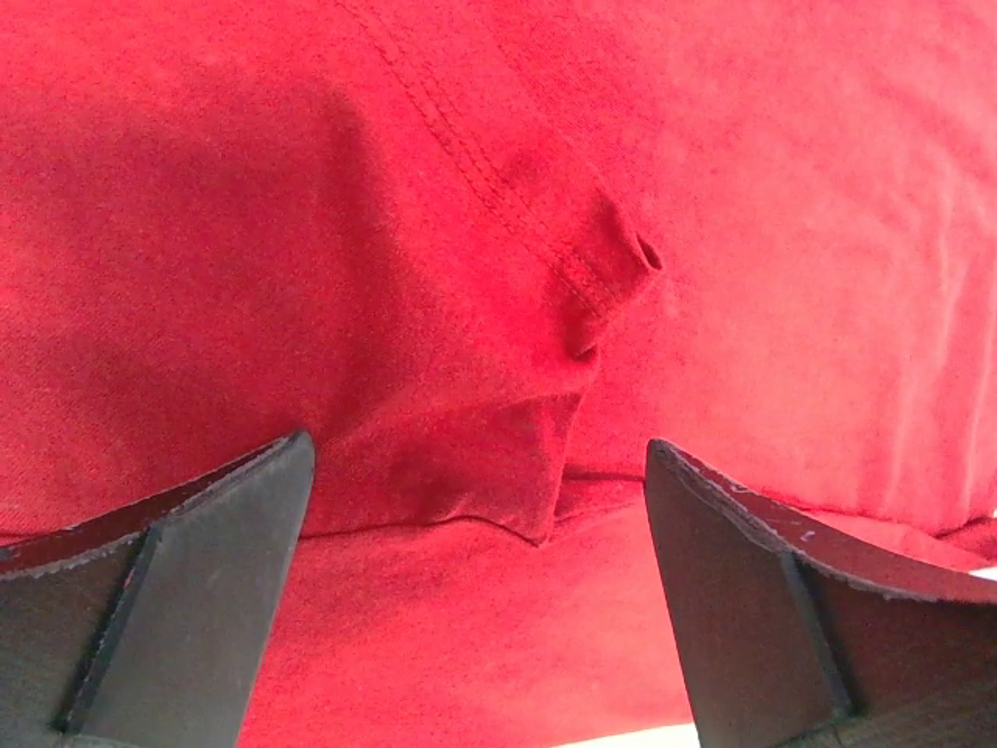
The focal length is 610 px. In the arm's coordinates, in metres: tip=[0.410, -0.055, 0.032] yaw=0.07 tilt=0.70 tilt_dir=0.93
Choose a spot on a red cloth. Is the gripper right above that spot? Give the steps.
Red cloth: pixel (496, 242)
Spot straight below the gripper: (443, 423)
Gap right in the image ≈ 0.017 m
Gap up in the image ≈ 0.047 m
Image right, in the arm's axes = (cos(yaw), sin(yaw)) = (cos(0.07), sin(0.07)) = (0.998, 0.070)
Image up, in the arm's axes = (-sin(yaw), cos(yaw)) = (-0.070, 0.998)
Move = gap right · image right + gap up · image up = 0.017 · (0.998, 0.070) + 0.047 · (-0.070, 0.998) = (0.014, 0.048) m
Target = tip + move = (0.410, -0.055) + (0.014, 0.048) = (0.424, -0.007) m
Length of the move = √(0.014² + 0.048²) = 0.050 m
Lined up (within 0.02 m)? 0.050 ≥ 0.02, so no
